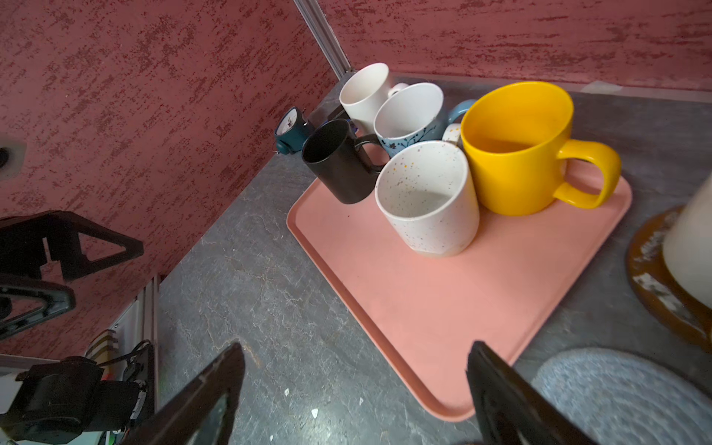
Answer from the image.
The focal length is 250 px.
How far forward until the jaws are level with the light blue cup @ [414, 118]?
0.280 meters.
Find the depth of the speckled white cup @ [426, 198].
0.319 meters.
How far is the speckled white cup @ [426, 198] displaced sideways from the gripper fingers?
0.099 meters right.
How far am I from the black cup @ [335, 155], measured at the fingertips?
0.269 meters.
Estimate how far the light blue cup @ [414, 118] sits to the left or right of the gripper tips.
0.085 meters right.
